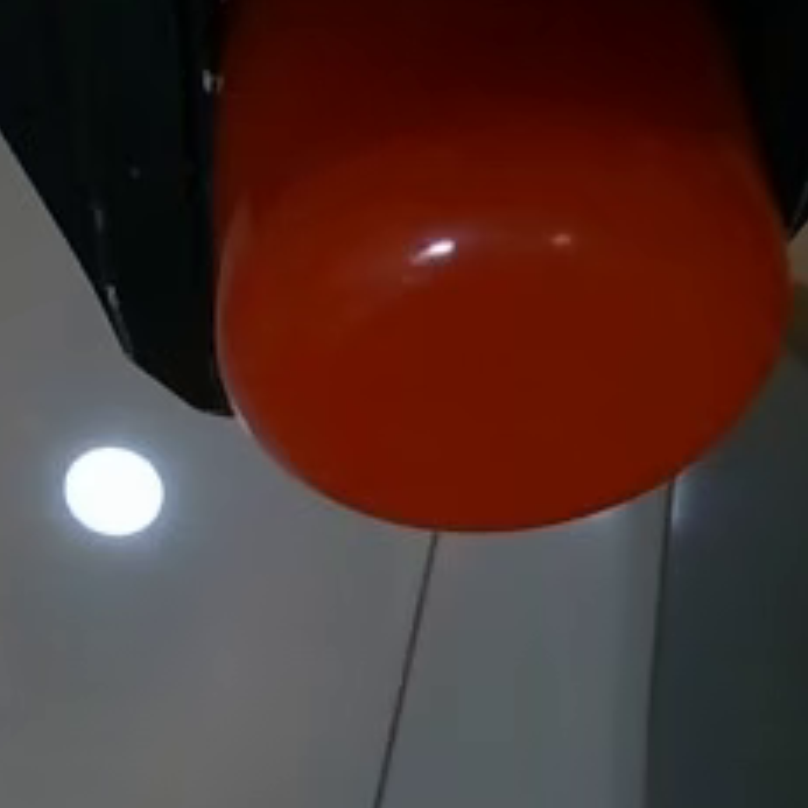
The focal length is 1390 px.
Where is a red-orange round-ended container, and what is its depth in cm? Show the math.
Location: (501, 166)
Opposite edges: (218, 160), (760, 160)
Apparent size = 760 - 218 = 542 px
Actual size: about 2.5 cm
Depth = focal length * actual size / apparent size = 1390 * 2.5 / 542 = 6.4 cm
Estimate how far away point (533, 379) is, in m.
0.066
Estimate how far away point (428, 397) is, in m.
0.066
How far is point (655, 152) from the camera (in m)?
0.061
